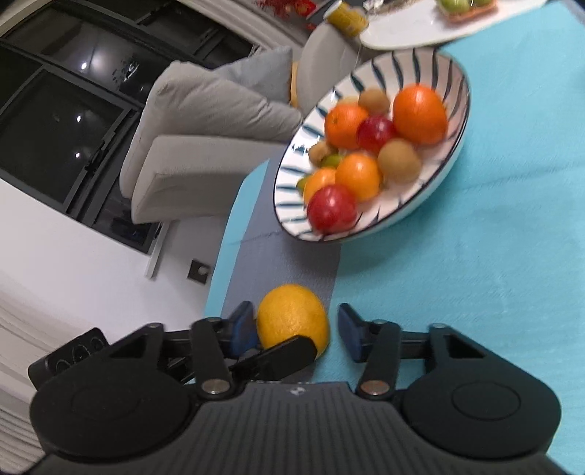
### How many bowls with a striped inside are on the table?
Just one

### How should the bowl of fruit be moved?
Keep it level so nothing rolls out

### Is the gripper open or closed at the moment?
The gripper is partly open, with its fingers on either side of an orange fruit.

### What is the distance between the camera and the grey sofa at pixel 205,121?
approx. 46.7 cm

